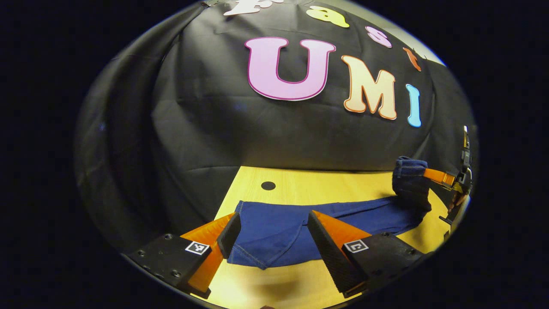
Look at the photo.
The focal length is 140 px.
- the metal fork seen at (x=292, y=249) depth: no metal fork in this image
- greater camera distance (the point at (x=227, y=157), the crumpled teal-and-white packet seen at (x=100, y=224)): crumpled teal-and-white packet not visible
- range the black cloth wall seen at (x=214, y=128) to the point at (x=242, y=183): 27.5 centimetres
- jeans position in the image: (x=283, y=229)
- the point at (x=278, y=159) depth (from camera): 58.9 centimetres
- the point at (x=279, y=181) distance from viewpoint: 54.1 centimetres
